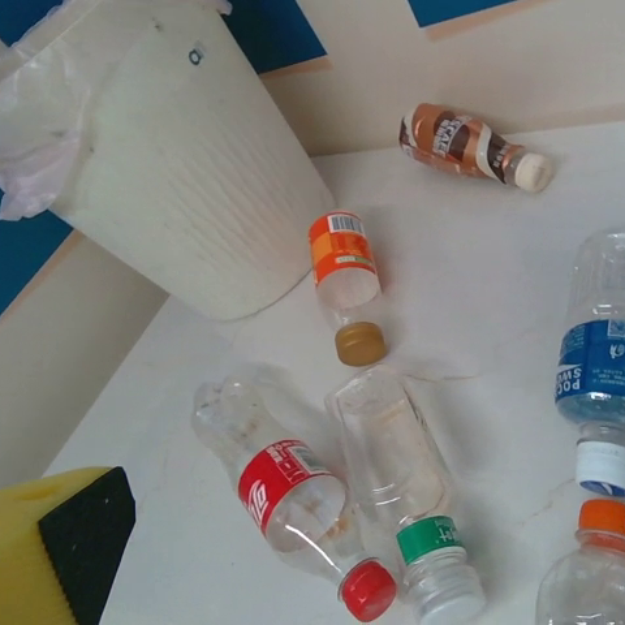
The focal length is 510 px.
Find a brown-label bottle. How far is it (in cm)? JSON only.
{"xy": [470, 143], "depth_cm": 47.7}
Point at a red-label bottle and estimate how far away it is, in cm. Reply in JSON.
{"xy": [291, 503], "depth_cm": 32.8}
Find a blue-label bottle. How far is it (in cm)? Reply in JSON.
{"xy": [617, 371], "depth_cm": 27.0}
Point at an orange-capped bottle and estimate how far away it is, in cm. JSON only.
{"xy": [598, 573], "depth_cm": 24.1}
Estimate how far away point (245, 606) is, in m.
0.36
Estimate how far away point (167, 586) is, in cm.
40.8
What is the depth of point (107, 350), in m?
0.69
